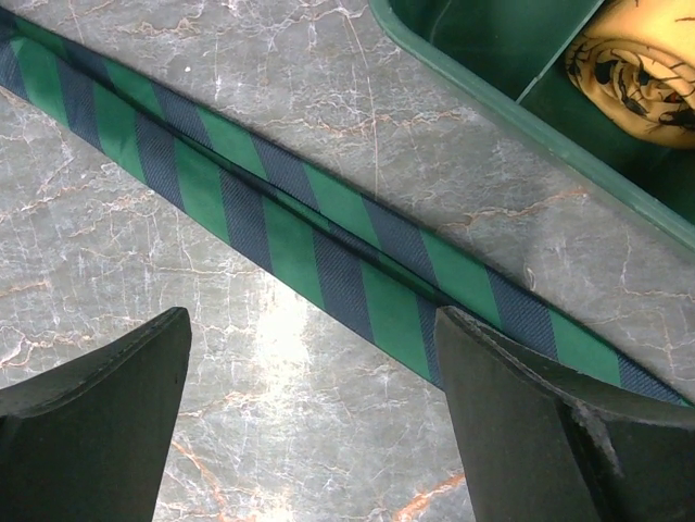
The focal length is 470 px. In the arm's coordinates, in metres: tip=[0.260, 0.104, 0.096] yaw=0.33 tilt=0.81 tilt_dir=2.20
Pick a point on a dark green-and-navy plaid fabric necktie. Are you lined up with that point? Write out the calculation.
Dark green-and-navy plaid fabric necktie: pixel (358, 260)
Spot straight below the gripper: (363, 277)
Gap right in the picture ≈ -0.003 m
Gap up in the picture ≈ 0.009 m
Picture right, in the arm's axes = (cos(yaw), sin(yaw)) = (cos(0.33), sin(0.33)) = (0.946, 0.324)
Picture up, in the arm's axes = (-sin(yaw), cos(yaw)) = (-0.324, 0.946)
Move = gap right * picture right + gap up * picture up = -0.003 * (0.946, 0.324) + 0.009 * (-0.324, 0.946) = (-0.006, 0.008) m
New position = tip + move = (0.260, 0.104) + (-0.006, 0.008) = (0.254, 0.112) m
Length of the move = sqrt((-0.006)^2 + 0.008^2) = 0.010 m
Lined up (within 0.02 m)? 0.010 < 0.02, so yes
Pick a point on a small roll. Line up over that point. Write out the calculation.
Small roll: pixel (672, 62)
Spot straight below the gripper: (363, 277)
Gap right in the picture ≈ 0.097 m
Gap up in the picture ≈ 0.074 m
Picture right, in the arm's axes = (cos(yaw), sin(yaw)) = (cos(0.33), sin(0.33)) = (0.946, 0.324)
Picture up, in the arm's axes = (-sin(yaw), cos(yaw)) = (-0.324, 0.946)
Move = gap right * picture right + gap up * picture up = 0.097 * (0.946, 0.324) + 0.074 * (-0.324, 0.946) = (0.068, 0.101) m
New position = tip + move = (0.260, 0.104) + (0.068, 0.101) = (0.328, 0.205) m
Length of the move = sqrt(0.068^2 + 0.101^2) = 0.122 m
Lined up already (within 0.02 m)? 0.122 >= 0.02, so no
